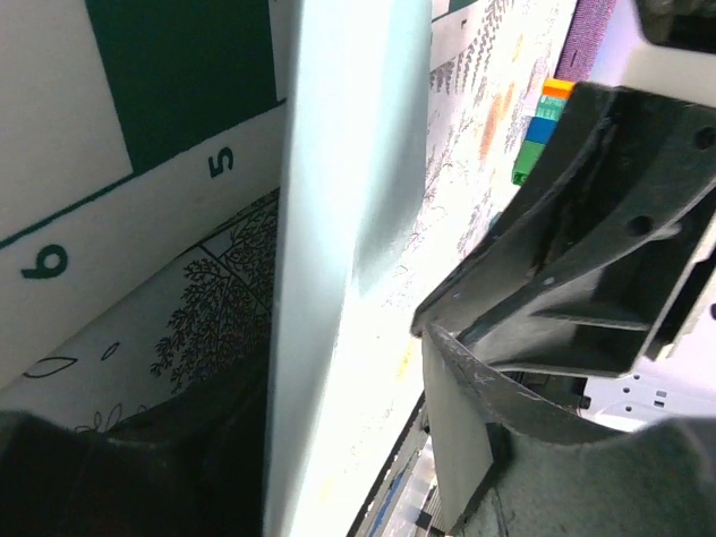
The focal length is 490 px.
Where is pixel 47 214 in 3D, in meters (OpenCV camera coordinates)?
(-0.042, -0.007, 0.067)

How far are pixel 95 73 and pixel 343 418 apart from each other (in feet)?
0.65

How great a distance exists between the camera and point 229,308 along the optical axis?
117 mm

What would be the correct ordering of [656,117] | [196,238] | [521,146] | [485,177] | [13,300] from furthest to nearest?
1. [521,146]
2. [485,177]
3. [656,117]
4. [196,238]
5. [13,300]

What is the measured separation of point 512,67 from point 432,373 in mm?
285

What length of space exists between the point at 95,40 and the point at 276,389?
0.221 feet

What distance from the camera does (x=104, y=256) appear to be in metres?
0.08

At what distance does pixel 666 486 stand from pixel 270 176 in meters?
0.10

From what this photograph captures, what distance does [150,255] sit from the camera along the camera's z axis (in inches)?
3.42

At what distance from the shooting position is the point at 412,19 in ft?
0.50

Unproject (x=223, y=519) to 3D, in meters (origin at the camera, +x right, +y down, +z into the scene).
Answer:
(-0.019, 0.036, 0.069)

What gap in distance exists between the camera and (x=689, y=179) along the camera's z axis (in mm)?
155

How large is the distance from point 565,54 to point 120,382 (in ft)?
2.04

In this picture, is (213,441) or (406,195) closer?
(213,441)

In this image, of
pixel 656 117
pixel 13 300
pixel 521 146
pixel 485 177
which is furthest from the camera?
pixel 521 146

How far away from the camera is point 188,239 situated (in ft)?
0.31

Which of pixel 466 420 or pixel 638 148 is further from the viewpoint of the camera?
pixel 638 148

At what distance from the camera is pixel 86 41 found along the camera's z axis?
0.06m

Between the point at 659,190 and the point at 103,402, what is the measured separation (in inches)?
6.75

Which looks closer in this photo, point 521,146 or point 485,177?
point 485,177

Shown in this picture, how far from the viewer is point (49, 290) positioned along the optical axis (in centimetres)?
7.1

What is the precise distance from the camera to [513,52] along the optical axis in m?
0.32

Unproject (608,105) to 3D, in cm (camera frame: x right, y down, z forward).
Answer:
(9.7, -6.2, 18.5)
